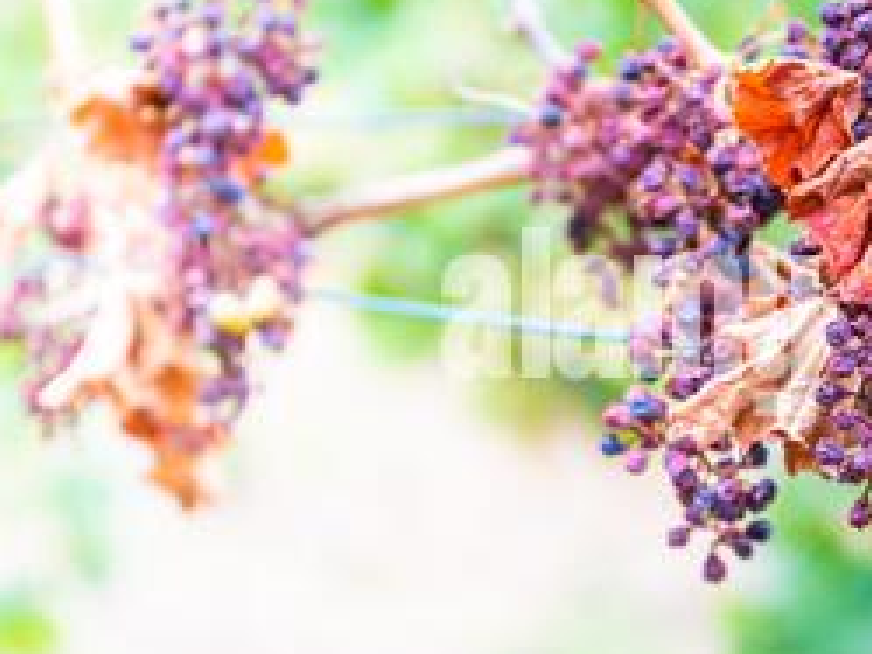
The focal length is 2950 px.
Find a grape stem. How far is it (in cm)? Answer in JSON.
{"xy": [418, 190], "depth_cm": 140.6}
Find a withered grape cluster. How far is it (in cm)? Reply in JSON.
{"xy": [229, 166], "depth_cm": 130.6}
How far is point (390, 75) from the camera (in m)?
2.013
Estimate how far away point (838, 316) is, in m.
1.045
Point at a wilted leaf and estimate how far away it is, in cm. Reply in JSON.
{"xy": [106, 285], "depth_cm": 131.8}
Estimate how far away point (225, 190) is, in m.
1.303
